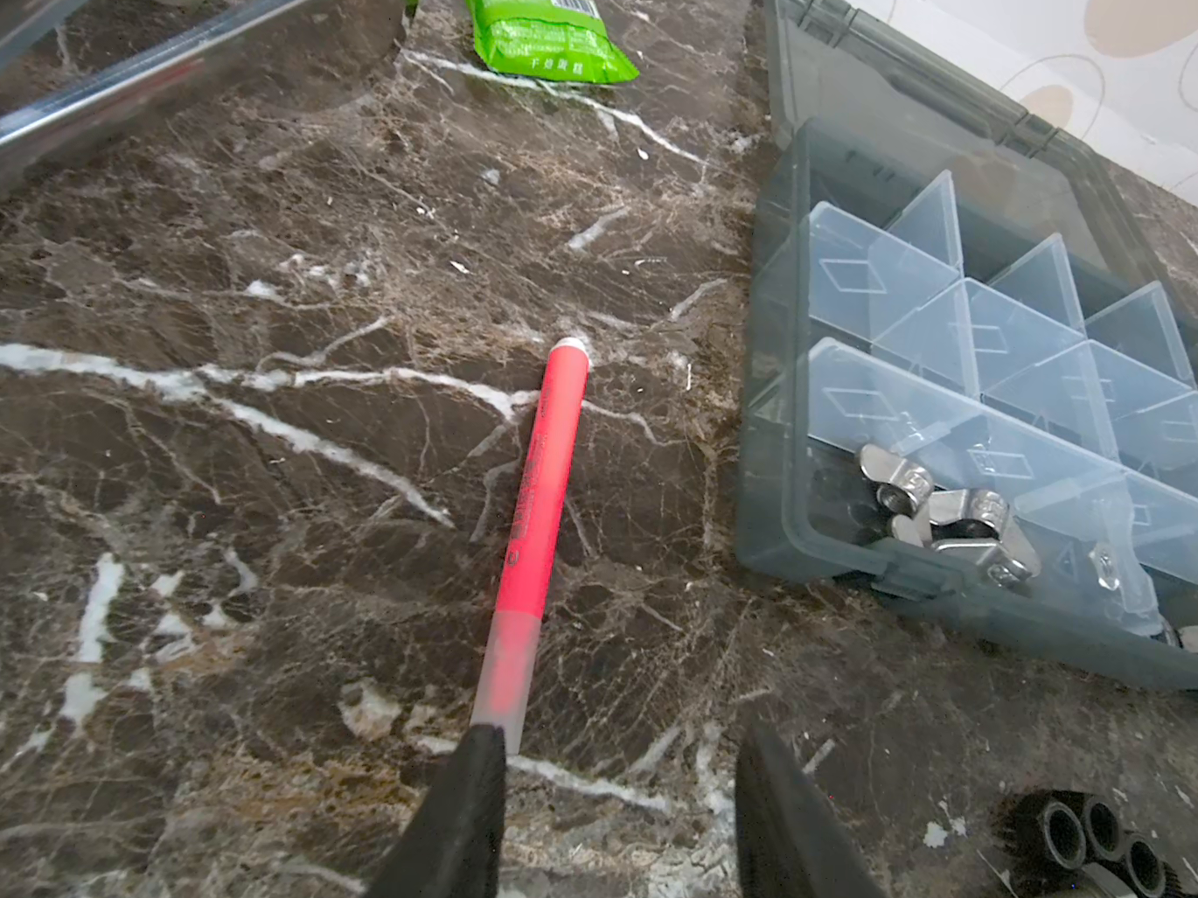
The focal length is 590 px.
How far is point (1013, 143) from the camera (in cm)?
45.4
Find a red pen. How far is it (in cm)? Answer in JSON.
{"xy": [511, 648], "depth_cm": 17.8}
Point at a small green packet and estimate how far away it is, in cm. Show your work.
Location: (540, 36)
Opposite edges: (471, 16), (627, 57)
Apparent span = √((627 − 471)² + (57 − 16)²) = 161 px
True span ≈ 7.7 cm
Distance = focal length × true span ÷ apparent span = 590 × 7.7 ÷ 161 = 28.2 cm
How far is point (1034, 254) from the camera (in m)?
0.31
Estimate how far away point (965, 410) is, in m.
0.22
